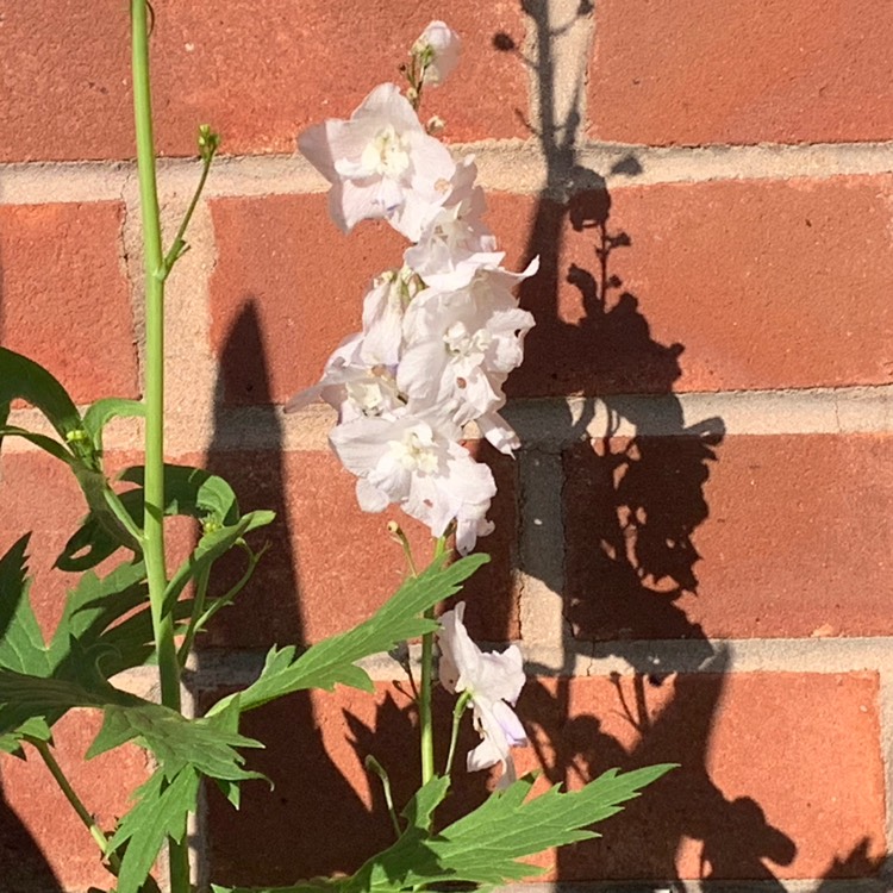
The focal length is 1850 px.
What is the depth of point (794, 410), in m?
0.615
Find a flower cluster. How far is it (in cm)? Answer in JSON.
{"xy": [419, 311], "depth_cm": 50.3}
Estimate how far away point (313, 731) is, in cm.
63.8
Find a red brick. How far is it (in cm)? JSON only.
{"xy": [580, 731], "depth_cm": 63.4}
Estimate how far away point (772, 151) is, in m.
0.605
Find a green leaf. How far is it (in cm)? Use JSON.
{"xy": [358, 638], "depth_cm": 50.0}
